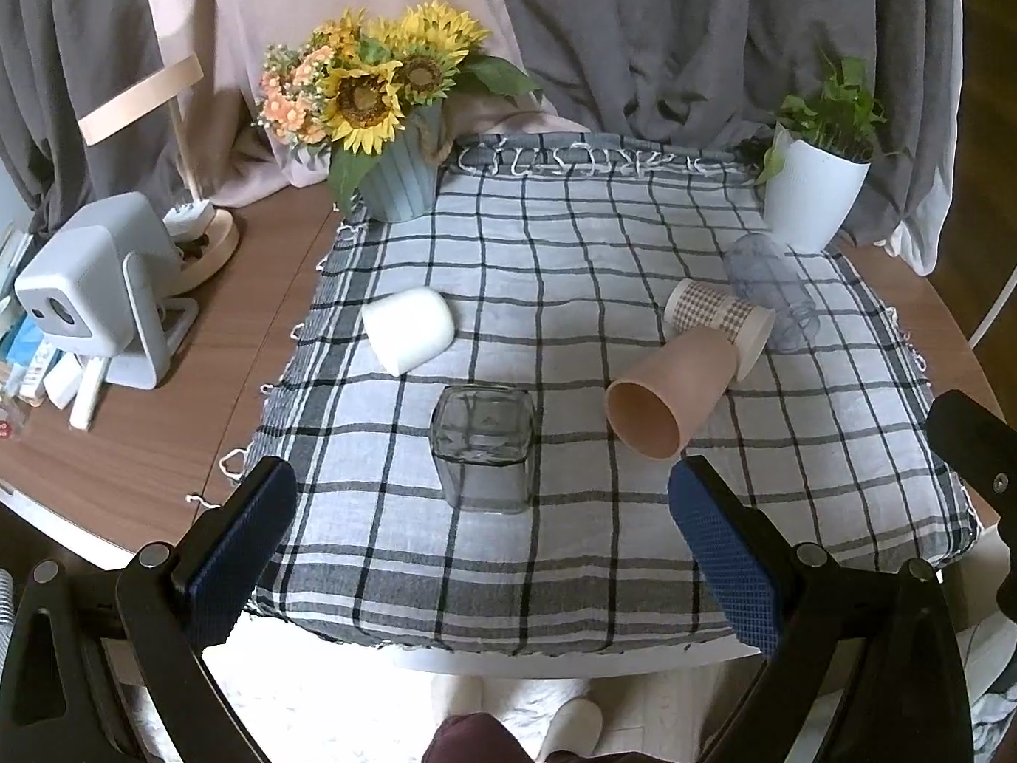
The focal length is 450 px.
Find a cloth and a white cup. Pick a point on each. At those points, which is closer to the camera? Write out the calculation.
Cloth: at (559, 251), depth ≈ 52.0 cm
White cup: at (411, 324), depth ≈ 38.7 cm
Depths: 38.7 < 52.0
Closer: white cup
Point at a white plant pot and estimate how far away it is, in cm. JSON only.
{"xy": [809, 201], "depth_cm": 44.9}
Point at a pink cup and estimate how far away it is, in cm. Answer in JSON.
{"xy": [665, 397], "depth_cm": 29.3}
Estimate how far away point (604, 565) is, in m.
0.284
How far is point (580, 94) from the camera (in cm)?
63.1
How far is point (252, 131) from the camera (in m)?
0.673
